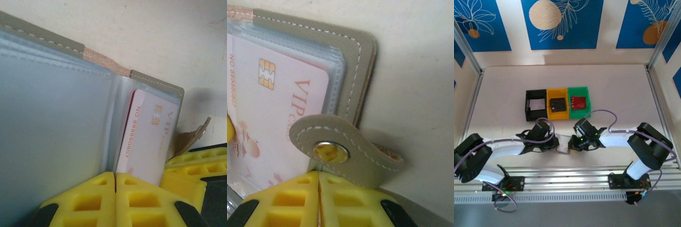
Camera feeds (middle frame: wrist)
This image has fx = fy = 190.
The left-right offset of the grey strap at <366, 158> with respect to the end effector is 0.014 meters to the right.
